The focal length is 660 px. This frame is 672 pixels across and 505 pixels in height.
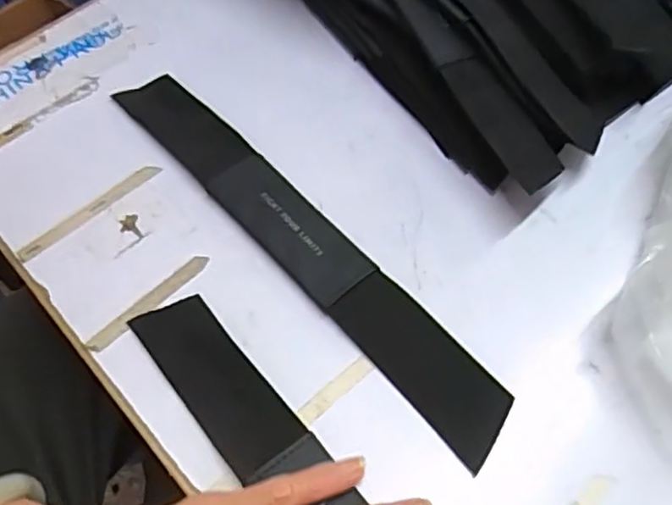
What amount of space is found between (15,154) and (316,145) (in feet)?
0.611

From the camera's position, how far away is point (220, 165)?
1.277 ft

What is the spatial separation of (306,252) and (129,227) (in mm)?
106

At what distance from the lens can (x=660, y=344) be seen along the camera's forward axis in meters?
0.317

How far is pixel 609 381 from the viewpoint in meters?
0.323

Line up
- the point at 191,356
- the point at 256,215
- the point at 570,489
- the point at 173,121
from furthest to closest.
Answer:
the point at 173,121
the point at 256,215
the point at 191,356
the point at 570,489

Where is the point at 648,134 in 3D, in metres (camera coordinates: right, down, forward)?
(0.190, -0.072, 0.399)

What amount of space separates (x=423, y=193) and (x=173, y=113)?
0.541 ft

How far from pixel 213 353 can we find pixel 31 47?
266mm

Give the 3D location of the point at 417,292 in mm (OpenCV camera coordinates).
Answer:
(44, 21, 352)

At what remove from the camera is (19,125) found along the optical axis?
41.5 cm

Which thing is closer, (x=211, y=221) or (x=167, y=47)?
(x=211, y=221)

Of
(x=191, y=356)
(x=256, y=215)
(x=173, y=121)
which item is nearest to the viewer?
(x=191, y=356)

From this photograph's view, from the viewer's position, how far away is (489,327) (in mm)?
339

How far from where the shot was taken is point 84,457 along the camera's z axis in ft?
1.357

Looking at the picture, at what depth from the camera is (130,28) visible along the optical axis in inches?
18.05

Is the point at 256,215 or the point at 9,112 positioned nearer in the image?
the point at 256,215

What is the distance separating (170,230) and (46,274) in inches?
2.80

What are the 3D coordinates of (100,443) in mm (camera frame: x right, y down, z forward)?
(-147, 119, 411)

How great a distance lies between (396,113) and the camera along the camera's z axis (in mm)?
411

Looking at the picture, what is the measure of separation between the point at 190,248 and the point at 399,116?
0.152 metres

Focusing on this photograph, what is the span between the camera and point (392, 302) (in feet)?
1.127

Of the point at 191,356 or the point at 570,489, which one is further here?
the point at 191,356
